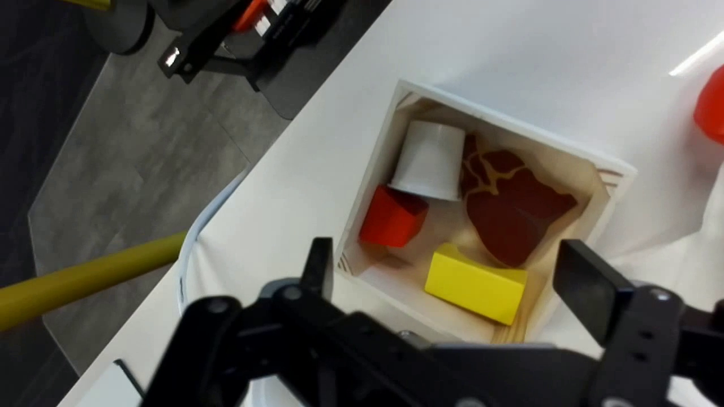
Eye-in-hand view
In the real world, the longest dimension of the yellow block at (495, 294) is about 6.1 centimetres.
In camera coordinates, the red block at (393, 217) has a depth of 27.6 centimetres.
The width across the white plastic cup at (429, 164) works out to 3.9 centimetres.
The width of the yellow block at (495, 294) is 3.2 centimetres.
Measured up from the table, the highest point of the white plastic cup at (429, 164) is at 5.4 centimetres.
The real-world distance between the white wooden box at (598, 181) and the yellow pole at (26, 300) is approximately 79.5 centimetres.
